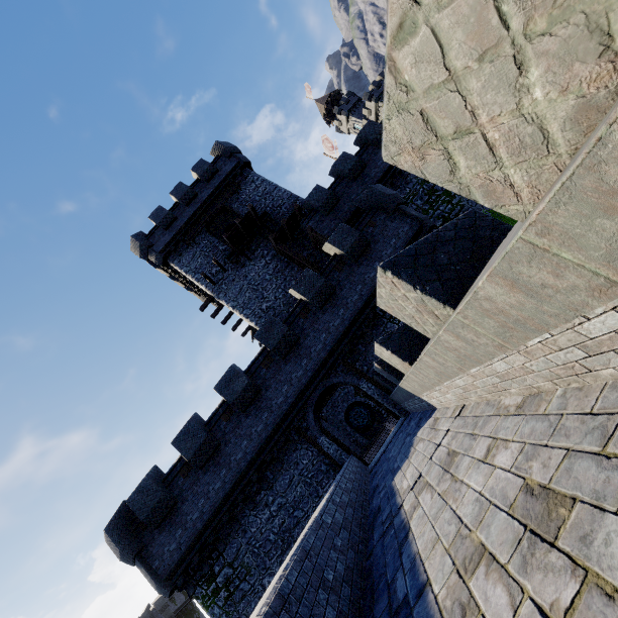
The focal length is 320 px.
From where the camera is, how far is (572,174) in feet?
3.88

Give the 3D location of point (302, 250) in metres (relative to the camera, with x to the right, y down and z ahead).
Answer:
(-0.45, -4.10, 22.94)

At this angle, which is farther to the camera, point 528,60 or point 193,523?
point 193,523

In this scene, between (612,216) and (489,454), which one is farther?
(489,454)

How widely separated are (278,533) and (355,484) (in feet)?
20.9

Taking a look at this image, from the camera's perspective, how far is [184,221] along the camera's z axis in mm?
25107

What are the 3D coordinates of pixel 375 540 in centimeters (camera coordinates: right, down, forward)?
(113, 394, 542)

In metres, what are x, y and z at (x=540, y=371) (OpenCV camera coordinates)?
(1.96, 0.53, 2.69)

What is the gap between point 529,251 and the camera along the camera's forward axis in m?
1.63

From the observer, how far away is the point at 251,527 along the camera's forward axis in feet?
45.3

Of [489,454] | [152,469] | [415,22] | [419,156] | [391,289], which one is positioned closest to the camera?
[415,22]

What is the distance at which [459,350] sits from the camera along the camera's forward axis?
3.48 m

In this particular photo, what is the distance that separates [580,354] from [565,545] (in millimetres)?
1150

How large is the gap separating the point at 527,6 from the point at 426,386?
6.05 metres

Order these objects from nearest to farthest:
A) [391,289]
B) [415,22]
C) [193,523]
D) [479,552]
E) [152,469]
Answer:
[415,22] → [479,552] → [391,289] → [193,523] → [152,469]

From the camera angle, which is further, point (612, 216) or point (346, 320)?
point (346, 320)

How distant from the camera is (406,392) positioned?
8.94 m

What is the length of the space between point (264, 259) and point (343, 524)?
1937 centimetres

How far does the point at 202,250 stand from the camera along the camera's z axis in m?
24.5

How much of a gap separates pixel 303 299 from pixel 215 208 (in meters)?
12.7

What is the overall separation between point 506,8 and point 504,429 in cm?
338

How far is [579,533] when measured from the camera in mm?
1603

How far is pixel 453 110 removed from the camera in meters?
1.58
